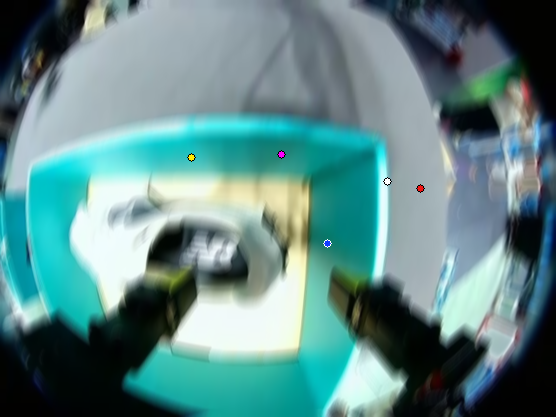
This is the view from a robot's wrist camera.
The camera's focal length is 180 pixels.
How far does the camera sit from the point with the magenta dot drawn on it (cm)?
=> 12.7 centimeters
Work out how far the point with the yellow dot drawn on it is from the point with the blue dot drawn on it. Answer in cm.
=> 14.7 centimeters
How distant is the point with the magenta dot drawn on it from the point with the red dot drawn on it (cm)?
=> 30.6 centimeters
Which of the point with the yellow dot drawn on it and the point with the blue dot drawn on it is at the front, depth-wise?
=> the point with the yellow dot drawn on it
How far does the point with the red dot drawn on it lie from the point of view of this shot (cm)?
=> 26.2 centimeters
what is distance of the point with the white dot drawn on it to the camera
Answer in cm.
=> 9.7 centimeters
